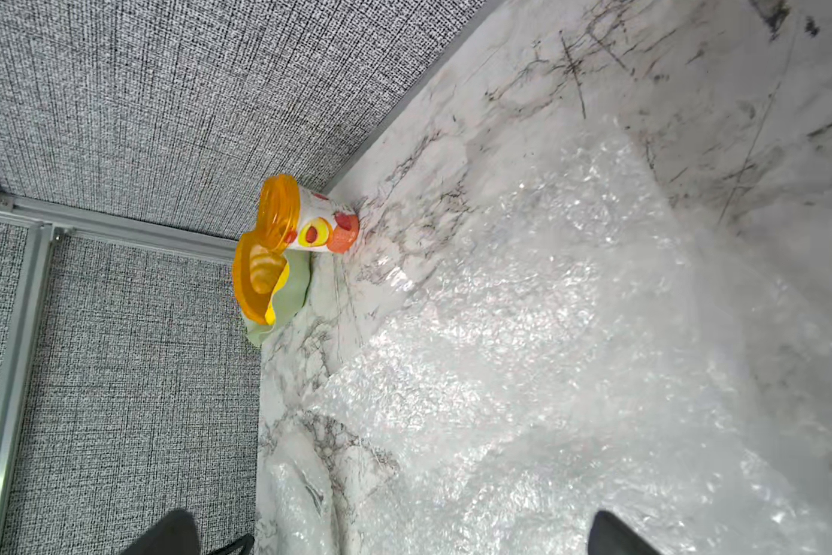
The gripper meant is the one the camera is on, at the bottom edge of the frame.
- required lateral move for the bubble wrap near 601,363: right
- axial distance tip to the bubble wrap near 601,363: 5.8 inches
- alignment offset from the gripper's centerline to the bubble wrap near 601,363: 5.0 inches to the right, 2.0 inches down
